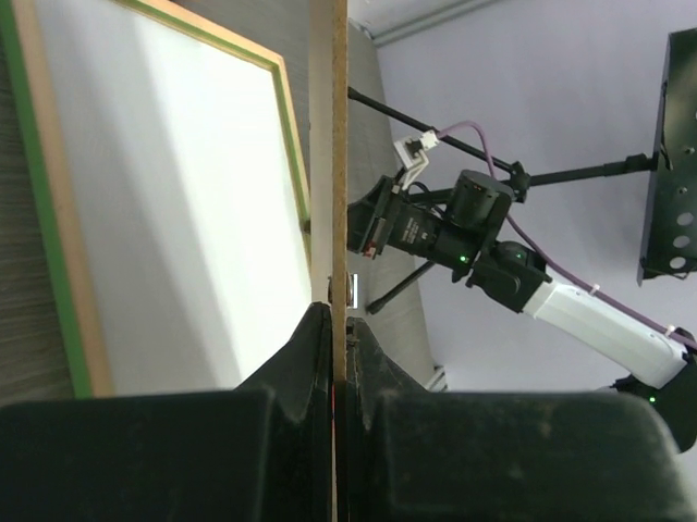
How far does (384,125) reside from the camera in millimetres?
966

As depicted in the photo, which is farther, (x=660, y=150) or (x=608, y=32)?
(x=608, y=32)

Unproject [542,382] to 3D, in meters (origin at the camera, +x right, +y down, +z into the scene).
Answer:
(0.402, 0.251, 0.963)

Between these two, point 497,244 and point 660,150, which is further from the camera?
point 660,150

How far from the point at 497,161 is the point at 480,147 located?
0.167m

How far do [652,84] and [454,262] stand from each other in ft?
1.919

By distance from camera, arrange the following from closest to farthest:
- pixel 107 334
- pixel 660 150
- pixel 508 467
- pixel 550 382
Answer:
pixel 508 467 < pixel 107 334 < pixel 660 150 < pixel 550 382

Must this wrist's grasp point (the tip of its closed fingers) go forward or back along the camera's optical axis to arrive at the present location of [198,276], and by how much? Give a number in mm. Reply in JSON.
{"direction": "forward", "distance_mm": 296}

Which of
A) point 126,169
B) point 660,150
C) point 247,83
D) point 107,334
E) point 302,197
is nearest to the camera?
point 107,334

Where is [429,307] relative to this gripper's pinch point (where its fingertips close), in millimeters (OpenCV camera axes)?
(181, 83, 887)

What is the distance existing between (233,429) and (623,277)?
0.996m

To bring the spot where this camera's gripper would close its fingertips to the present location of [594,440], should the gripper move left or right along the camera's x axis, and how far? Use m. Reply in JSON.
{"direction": "right", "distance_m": 0.019}

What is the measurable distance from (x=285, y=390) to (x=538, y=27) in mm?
1011

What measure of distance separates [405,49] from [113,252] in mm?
835

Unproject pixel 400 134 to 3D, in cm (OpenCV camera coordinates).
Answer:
(11.1, -27.1, 100.4)

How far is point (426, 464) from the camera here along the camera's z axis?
0.031 m

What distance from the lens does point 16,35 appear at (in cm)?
32.3

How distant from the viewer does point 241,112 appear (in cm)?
54.1

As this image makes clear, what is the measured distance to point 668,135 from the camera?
2.149ft

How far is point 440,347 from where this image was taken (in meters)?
1.042

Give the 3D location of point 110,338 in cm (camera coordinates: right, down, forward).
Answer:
(-18.0, 5.9, 35.6)

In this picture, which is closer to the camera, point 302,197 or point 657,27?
point 302,197

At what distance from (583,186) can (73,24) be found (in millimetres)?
841

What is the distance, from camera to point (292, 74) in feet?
2.176

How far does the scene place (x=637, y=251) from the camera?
861mm

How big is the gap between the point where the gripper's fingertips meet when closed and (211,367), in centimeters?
32.7

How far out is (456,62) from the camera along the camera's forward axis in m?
0.965
